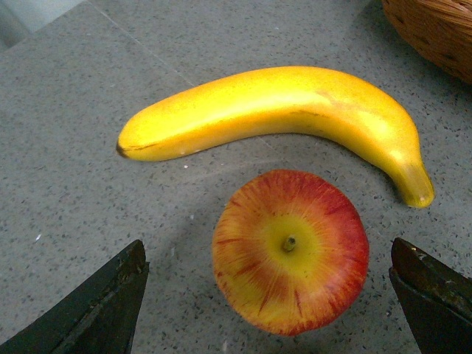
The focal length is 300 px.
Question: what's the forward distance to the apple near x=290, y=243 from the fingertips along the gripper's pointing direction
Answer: Roughly 0.6 centimeters.

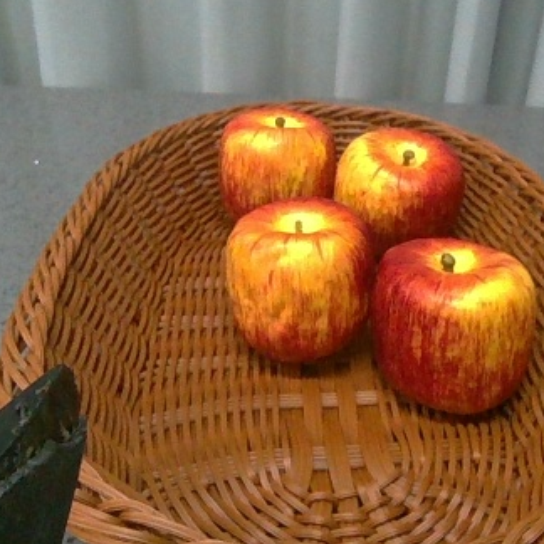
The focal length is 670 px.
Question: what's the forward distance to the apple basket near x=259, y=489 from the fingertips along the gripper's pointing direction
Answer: Roughly 8.6 centimeters.

